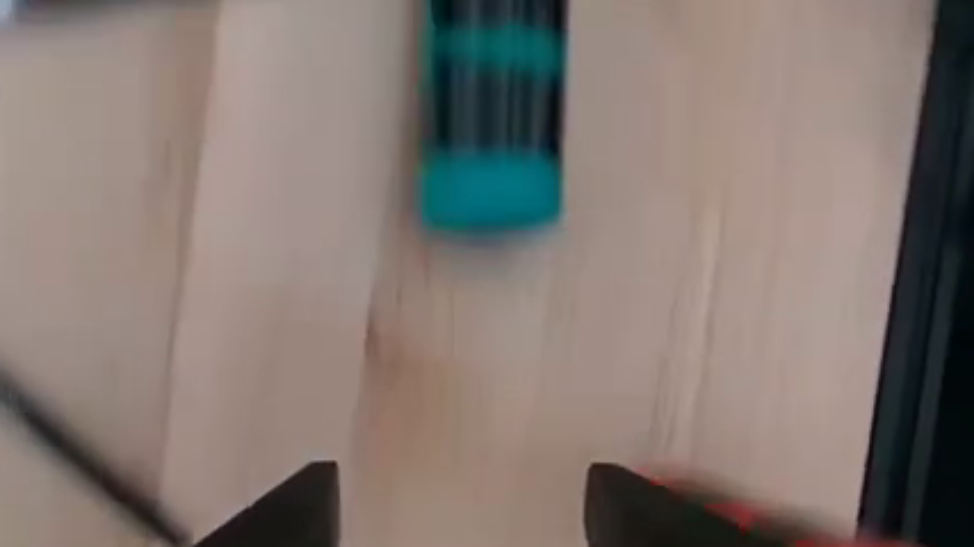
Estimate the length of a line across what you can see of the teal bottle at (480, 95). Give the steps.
Physical size ≈ 3.1 cm
Edges: (424, 94), (563, 98)
Size in pixels = sqrt((563 - 424)^2 + (98 - 94)^2) = 139 px
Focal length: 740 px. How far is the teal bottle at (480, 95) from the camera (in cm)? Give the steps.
Distance = focal length * physical size / size in pixels = 740 * 3.1 / 139 = 16.5 cm
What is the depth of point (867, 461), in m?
0.218
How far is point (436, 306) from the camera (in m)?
0.193
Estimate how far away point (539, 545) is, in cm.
20.2
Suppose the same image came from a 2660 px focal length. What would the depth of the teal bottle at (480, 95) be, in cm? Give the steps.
Distance = focal length * physical size / size in pixels = 2660 * 3.1 / 139 = 59.3 cm
